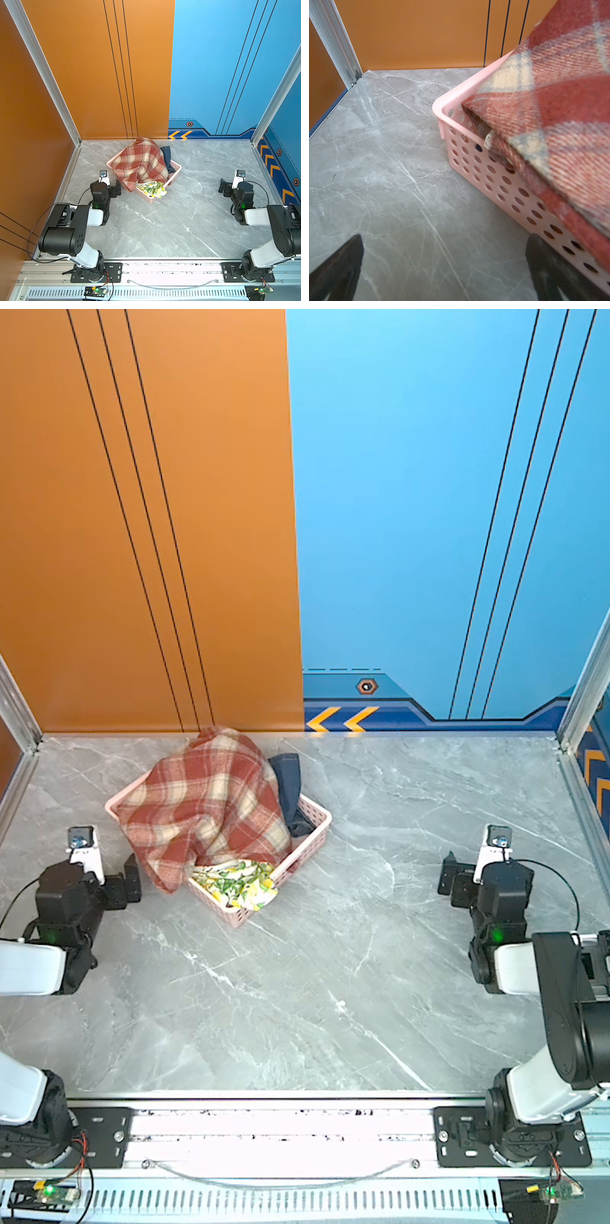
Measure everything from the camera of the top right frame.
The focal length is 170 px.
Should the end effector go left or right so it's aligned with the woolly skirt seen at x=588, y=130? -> Right!
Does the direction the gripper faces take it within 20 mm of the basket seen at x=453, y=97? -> No
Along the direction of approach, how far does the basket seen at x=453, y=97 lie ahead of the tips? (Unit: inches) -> The basket seen at x=453, y=97 is 4.3 in ahead.
